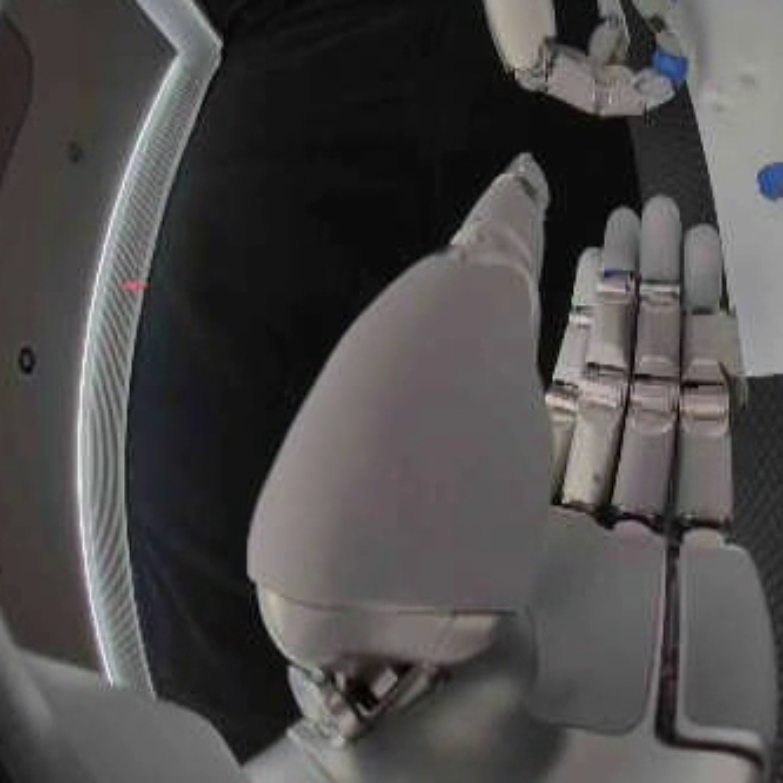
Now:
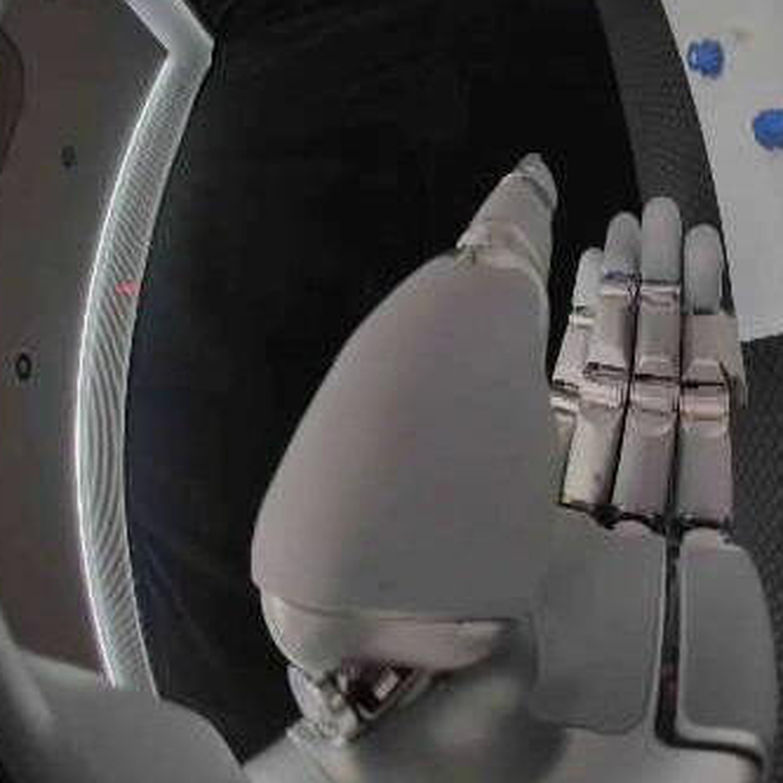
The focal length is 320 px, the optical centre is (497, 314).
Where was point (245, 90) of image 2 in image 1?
[253, 91]
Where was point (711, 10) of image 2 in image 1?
[719, 51]
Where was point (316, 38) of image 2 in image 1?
[325, 43]
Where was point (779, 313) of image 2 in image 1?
[775, 356]
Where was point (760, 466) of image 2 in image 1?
[752, 498]
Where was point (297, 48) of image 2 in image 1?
[306, 51]
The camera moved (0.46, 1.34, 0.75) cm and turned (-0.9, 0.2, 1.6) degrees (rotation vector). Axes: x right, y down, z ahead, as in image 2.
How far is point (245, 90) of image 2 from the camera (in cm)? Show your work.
Same point in image 1: (253, 91)
Lens distortion: too large to triangulate
Depth ≈ 88.6 cm
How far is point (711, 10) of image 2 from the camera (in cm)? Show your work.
Same point in image 1: (719, 51)
Lens distortion: too large to triangulate
Depth ≈ 15.9 cm
